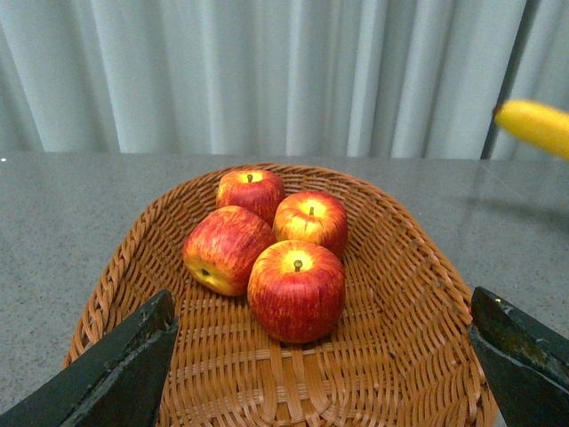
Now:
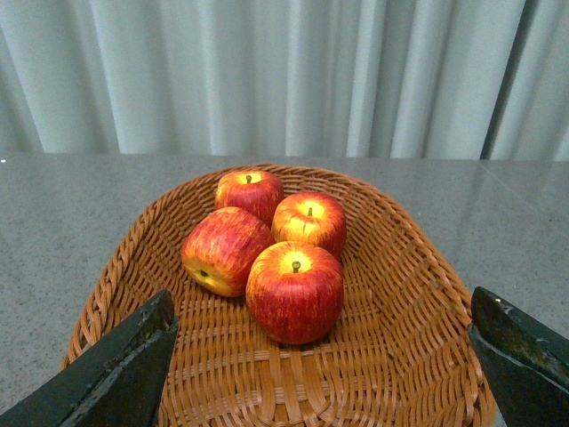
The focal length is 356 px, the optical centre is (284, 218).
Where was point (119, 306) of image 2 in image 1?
[121, 305]
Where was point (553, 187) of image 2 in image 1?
[554, 186]
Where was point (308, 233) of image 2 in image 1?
[309, 232]
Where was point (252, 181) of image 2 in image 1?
[254, 180]
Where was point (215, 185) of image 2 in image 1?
[216, 184]
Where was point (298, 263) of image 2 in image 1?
[300, 262]
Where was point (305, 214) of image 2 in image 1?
[306, 213]
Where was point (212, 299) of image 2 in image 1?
[214, 298]
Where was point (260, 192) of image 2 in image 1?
[261, 191]
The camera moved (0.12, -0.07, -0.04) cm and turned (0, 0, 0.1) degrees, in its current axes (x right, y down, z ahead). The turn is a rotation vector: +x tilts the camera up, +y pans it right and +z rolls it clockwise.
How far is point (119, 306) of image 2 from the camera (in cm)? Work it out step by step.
Match in image 1: (121, 305)
Lens distortion: small
Corrected for the turn = (121, 305) rotated by (0, 0, -0.1) degrees = (121, 305)
Parallax in x = 121 − 119 = 2 px, too small to triangulate
Depth by eye ≈ 22.7 cm
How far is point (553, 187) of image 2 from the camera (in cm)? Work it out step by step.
Match in image 1: (554, 186)
Lens distortion: small
Corrected for the turn = (554, 186) rotated by (0, 0, -0.1) degrees = (554, 186)
Parallax in x = 554 − 553 = 1 px, too small to triangulate
Depth by eye ≈ 54.0 cm
